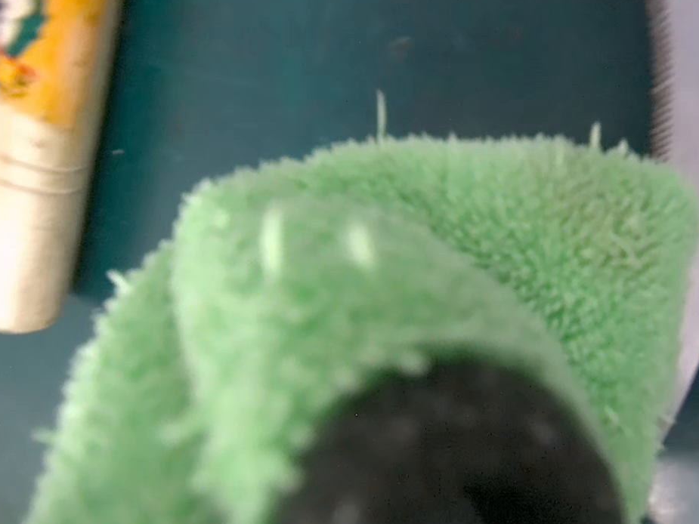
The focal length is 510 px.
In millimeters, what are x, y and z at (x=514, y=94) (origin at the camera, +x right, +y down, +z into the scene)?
(35, -33, 106)

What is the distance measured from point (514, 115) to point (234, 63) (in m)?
0.07

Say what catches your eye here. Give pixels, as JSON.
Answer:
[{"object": "rag", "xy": [354, 352]}]

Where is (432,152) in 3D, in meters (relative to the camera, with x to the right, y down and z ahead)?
(0.012, -0.014, 0.072)

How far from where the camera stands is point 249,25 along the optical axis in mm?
138

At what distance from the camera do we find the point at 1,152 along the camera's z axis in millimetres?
156

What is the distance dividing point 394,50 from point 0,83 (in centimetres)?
9.8

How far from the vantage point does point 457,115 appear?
113 mm

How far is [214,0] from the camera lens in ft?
0.47

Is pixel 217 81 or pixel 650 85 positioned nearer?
pixel 650 85

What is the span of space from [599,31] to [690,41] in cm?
1.7

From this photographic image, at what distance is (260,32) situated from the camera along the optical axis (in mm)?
136

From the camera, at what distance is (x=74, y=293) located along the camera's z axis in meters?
0.19

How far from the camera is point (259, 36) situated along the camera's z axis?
0.449 ft

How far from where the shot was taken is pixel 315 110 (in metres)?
0.13

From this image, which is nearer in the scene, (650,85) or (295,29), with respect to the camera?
(650,85)

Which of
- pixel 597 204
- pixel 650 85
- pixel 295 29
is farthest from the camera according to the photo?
pixel 295 29
